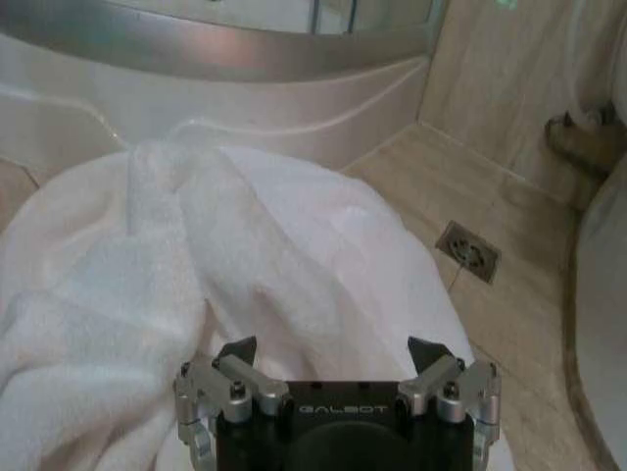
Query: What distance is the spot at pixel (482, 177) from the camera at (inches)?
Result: 26.8 in.
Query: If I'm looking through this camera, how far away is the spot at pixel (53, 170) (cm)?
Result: 43.1 cm.
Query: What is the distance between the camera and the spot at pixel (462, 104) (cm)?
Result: 73.9 cm.
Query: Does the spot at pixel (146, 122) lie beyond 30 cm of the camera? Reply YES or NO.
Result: YES.
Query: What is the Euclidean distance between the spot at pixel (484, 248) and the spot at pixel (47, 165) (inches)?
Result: 25.6 in.
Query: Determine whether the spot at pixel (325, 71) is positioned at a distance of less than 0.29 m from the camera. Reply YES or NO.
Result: NO.
